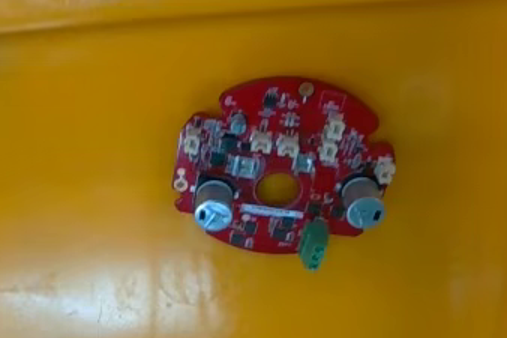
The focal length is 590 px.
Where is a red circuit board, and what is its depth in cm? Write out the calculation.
Pixel: (281, 169)
Edge pixels: (178, 136), (383, 194)
Size in pixels = √((383 - 178)² + (194 - 136)²) = 213 px
True size ≈ 8.8 cm
Distance from the camera = focal length × true size / size in pixels = 590 × 8.8 / 213 = 24.4 cm
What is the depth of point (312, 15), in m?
0.234
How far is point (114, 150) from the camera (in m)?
0.255
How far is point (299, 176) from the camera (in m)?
0.250
